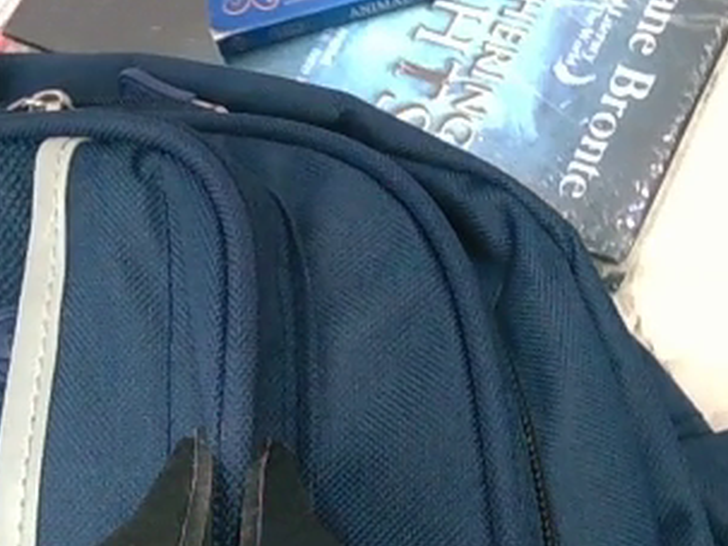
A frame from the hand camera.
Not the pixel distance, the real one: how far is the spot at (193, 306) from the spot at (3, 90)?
It's about 13.3 cm.
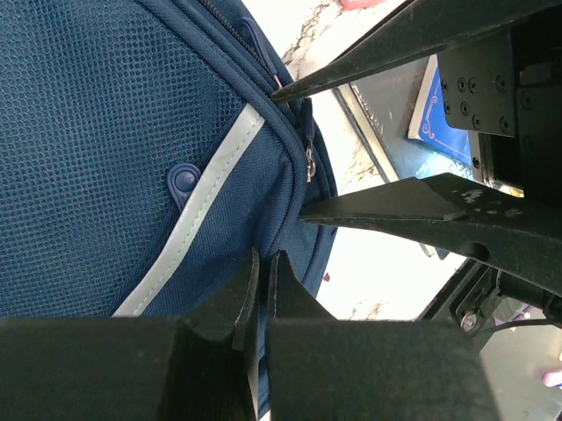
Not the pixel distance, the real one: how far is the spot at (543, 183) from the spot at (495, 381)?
It's about 53.3 cm.
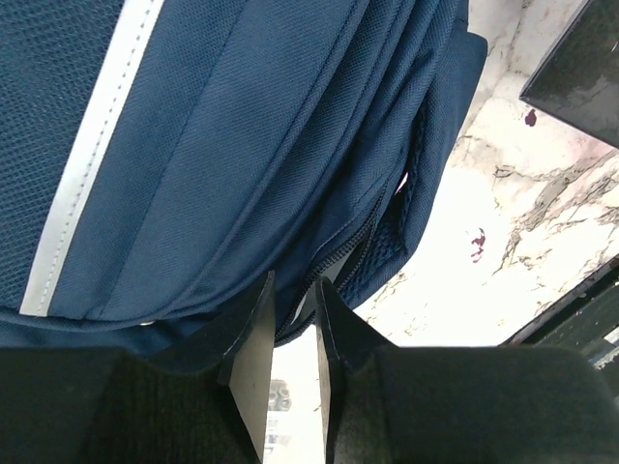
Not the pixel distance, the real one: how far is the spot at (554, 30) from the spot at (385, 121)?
It's about 13.2 cm.
